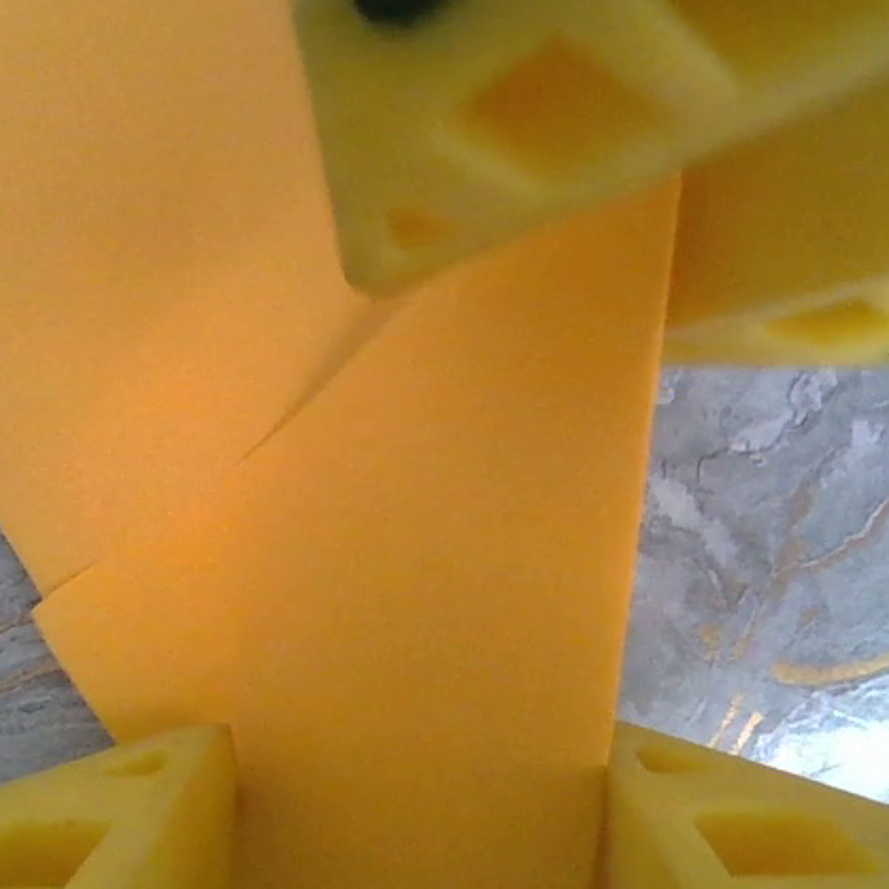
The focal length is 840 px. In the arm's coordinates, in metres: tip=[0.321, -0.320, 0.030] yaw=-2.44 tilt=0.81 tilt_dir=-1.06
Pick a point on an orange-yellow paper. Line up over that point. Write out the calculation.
Orange-yellow paper: pixel (392, 598)
Spot straight below the gripper: (398, 770)
Offset right in the picture ≈ -0.002 m
Offset up in the picture ≈ 0.018 m
Picture right, in the arm's axes = (cos(yaw), sin(yaw)) = (cos(-2.44), sin(-2.44)) = (-0.764, -0.645)
Picture up, in the arm's axes = (-sin(yaw), cos(yaw)) = (0.645, -0.764)
Move = offset right × picture right + offset up × picture up = -0.002 × (-0.764, -0.645) + 0.018 × (0.645, -0.764) = (0.013, -0.012) m
New position = tip + move = (0.321, -0.320) + (0.013, -0.012) = (0.334, -0.332) m
Distance to move = √(0.013² + (-0.012)²) = 0.018 m
Lined up before the move (within 0.02 m)? 0.018 < 0.02, so yes
